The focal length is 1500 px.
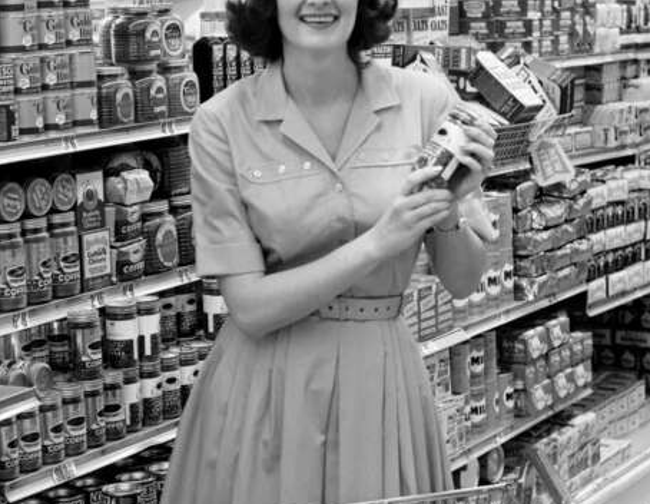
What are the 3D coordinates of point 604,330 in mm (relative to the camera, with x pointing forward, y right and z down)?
(6424, 1175, 324)

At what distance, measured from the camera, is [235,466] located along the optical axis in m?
2.77

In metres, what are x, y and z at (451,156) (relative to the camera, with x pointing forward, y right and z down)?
(2.40, 0.20, -0.15)

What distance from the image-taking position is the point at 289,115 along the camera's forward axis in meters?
2.70

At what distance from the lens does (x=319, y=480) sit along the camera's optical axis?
276 centimetres

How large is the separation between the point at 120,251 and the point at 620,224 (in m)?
2.47

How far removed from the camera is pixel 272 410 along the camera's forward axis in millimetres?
2764

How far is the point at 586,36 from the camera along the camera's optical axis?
560cm

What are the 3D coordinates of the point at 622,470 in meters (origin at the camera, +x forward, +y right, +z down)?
(5.45, 1.05, 0.77)

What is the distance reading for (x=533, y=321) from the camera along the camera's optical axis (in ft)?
18.0

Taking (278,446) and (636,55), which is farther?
(636,55)

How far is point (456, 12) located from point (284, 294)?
2677mm

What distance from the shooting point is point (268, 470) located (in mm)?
2763

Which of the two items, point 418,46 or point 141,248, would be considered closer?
point 141,248

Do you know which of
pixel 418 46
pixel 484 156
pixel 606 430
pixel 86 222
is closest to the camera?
pixel 484 156

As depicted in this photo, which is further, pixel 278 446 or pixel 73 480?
pixel 73 480

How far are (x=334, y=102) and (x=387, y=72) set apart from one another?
122 mm

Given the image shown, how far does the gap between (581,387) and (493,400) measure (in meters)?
0.65

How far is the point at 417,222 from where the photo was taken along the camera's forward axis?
8.02ft

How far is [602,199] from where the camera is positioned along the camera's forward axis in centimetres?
545

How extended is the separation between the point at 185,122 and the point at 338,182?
1211 millimetres

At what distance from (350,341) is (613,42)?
3.31m

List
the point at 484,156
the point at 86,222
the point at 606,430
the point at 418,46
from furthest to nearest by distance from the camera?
the point at 606,430
the point at 418,46
the point at 86,222
the point at 484,156
